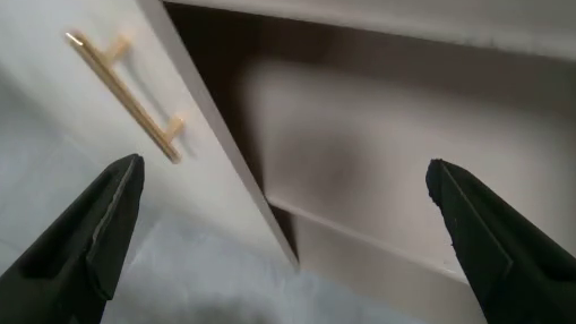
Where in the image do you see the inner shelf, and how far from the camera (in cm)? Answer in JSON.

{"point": [387, 133], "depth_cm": 48.4}

